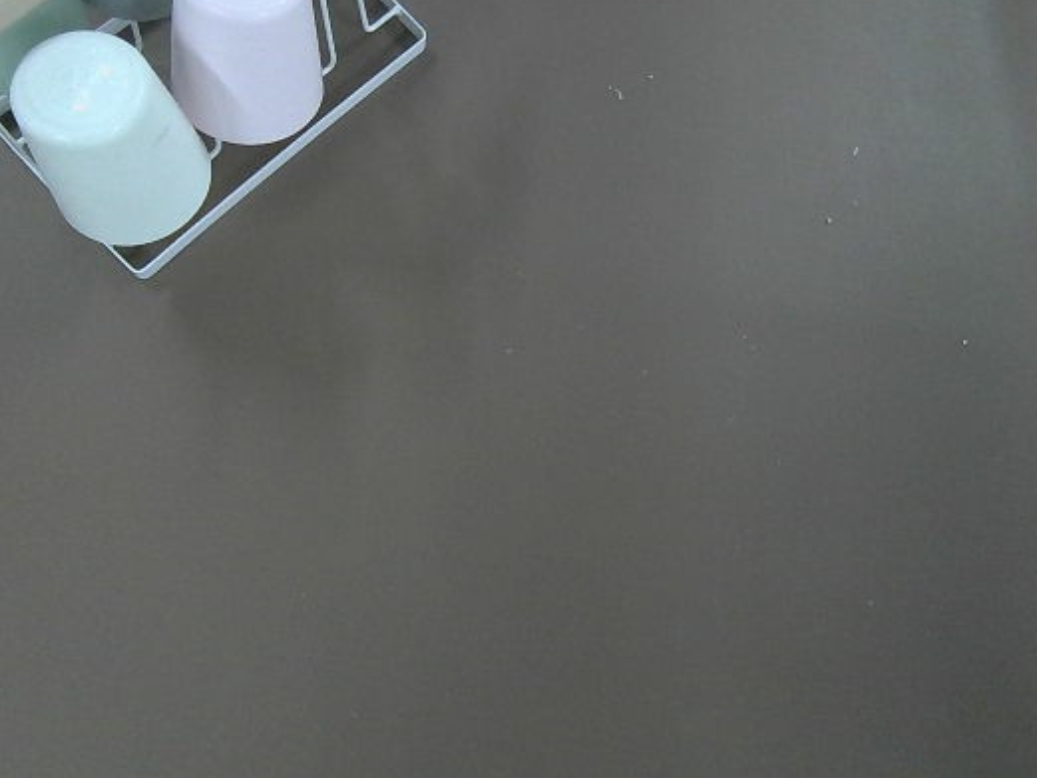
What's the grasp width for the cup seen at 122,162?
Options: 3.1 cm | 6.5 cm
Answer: 6.5 cm
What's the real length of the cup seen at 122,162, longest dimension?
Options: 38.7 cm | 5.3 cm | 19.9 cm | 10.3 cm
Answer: 10.3 cm
